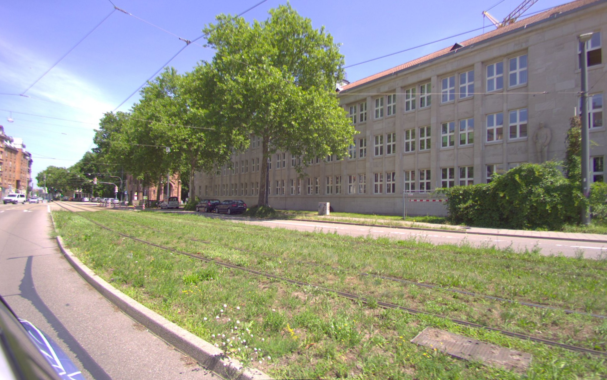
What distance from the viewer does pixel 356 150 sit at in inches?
1336

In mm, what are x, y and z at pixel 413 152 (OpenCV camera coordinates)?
(9786, -3059, 27007)

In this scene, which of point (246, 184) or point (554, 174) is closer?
point (554, 174)

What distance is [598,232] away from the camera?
13.7m

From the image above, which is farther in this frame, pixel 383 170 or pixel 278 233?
pixel 383 170

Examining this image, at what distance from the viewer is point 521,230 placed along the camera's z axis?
595 inches

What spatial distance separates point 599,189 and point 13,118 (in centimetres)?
5055

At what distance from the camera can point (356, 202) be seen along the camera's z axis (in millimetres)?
31070

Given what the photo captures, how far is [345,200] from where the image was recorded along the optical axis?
3219cm

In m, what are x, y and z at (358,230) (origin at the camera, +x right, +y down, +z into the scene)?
(3.00, 2.01, 15.81)

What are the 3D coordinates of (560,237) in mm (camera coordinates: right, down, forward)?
(10372, 1877, 12524)

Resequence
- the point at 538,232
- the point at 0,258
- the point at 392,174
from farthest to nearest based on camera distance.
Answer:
the point at 392,174, the point at 538,232, the point at 0,258

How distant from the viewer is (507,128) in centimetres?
2142

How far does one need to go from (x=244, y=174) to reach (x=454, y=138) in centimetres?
3275

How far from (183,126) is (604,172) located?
122ft

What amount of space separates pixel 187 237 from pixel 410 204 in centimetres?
2071

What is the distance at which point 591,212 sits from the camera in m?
14.1

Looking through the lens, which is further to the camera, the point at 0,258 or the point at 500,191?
the point at 500,191

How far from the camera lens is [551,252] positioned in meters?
9.08

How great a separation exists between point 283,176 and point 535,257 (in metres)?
35.0

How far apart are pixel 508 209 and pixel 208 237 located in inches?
581

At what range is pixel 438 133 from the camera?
25.1 meters

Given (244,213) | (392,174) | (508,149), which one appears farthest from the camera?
(392,174)
